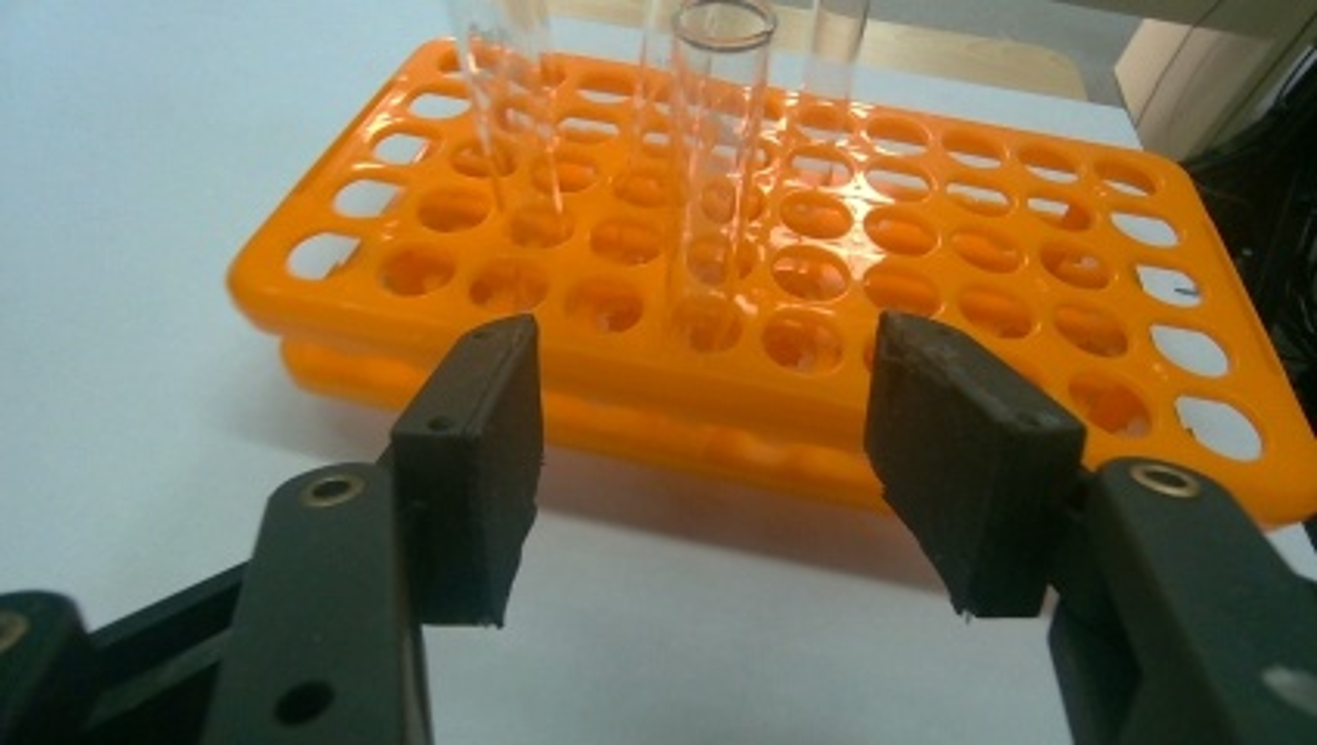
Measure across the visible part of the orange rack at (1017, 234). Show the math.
Actual size ≈ 24.0 cm
Edges: (280, 206), (1285, 377)
Size in pixels = sqrt((1285 - 280)^2 + (377 - 206)^2) = 1019 px
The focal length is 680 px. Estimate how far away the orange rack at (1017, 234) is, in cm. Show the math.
Distance = focal length * actual size / size in pixels = 680 * 24.0 / 1019 = 16.0 cm
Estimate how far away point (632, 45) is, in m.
0.321
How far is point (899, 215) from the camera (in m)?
0.181
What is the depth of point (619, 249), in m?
0.169
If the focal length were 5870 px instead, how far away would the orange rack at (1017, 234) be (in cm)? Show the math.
Distance = focal length * actual size / size in pixels = 5870 * 24.0 / 1019 = 138.3 cm
